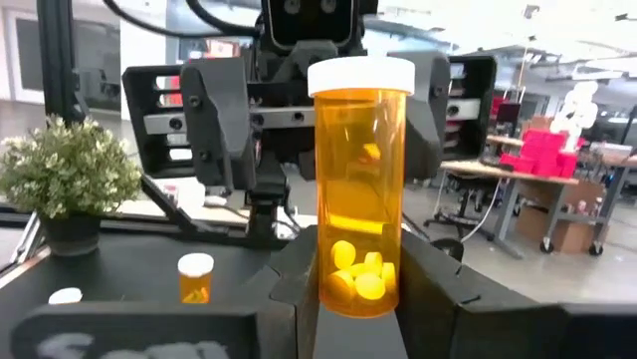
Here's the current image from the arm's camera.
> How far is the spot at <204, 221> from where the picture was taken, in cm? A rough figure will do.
70 cm
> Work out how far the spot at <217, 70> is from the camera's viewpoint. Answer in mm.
138 mm
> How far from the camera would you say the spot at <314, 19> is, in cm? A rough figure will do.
17 cm
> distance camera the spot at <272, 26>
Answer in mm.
169 mm
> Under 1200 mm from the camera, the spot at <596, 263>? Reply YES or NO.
NO
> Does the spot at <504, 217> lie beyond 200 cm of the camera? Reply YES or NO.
YES
